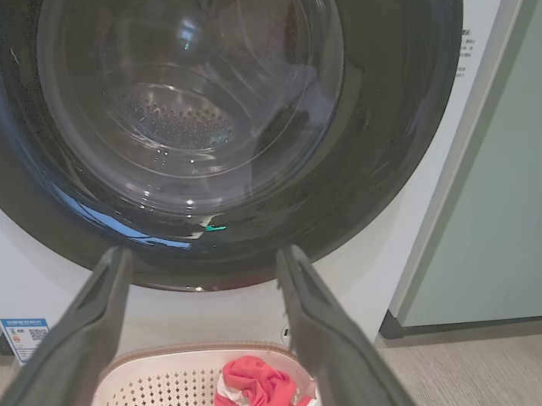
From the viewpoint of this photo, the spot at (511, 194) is 54.2 centimetres away.
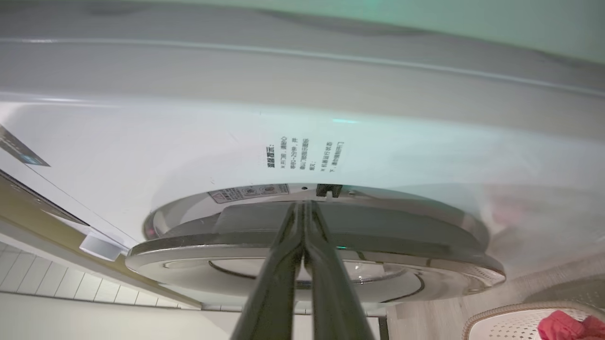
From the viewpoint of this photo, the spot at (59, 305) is 92.1 centimetres away.
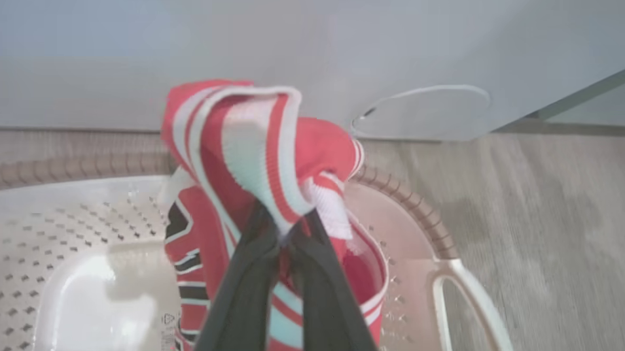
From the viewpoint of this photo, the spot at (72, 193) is 17.6 centimetres away.
